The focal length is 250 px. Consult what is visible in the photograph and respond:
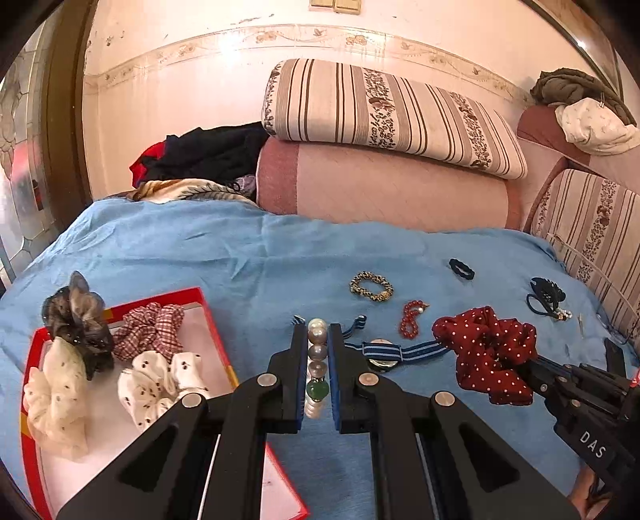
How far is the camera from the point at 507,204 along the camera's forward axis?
0.573 metres

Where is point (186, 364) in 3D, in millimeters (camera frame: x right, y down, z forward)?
(-110, 80, 172)

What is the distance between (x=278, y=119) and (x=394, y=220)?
0.363 metres

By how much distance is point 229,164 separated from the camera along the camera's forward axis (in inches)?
23.63

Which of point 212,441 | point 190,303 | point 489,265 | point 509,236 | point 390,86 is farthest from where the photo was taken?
point 509,236

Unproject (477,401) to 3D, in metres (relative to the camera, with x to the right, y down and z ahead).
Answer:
(0.173, 0.145, 0.197)

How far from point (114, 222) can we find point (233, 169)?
0.345m

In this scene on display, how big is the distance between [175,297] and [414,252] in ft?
1.316

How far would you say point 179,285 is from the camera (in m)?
0.312

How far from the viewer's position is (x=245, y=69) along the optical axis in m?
0.599

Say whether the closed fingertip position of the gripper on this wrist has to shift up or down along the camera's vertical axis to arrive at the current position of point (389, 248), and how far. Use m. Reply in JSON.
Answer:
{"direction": "up", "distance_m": 0.071}

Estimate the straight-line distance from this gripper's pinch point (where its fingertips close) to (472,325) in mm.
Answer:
101

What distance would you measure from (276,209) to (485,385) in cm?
55.1

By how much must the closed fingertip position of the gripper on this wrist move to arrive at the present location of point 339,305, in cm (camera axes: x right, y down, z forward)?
(2.6, 1.4, 18.2)

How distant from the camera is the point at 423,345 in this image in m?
0.257

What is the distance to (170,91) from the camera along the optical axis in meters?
0.608

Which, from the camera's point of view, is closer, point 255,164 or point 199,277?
point 199,277

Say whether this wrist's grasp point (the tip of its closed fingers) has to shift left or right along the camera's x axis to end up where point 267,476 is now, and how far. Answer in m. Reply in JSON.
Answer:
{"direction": "left", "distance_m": 0.038}

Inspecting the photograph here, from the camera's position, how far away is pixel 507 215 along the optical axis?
581mm

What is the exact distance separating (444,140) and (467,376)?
547mm

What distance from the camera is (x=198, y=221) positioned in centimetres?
46.5

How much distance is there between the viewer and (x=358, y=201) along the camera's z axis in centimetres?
56.3

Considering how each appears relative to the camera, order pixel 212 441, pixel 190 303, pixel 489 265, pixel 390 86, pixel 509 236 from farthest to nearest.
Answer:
pixel 509 236 > pixel 390 86 > pixel 489 265 > pixel 190 303 > pixel 212 441

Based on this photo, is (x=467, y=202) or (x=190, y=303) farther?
(x=467, y=202)

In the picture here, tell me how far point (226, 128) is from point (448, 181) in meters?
0.676

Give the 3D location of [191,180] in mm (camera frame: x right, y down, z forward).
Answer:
(-319, -221, 533)

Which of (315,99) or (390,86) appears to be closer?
(315,99)
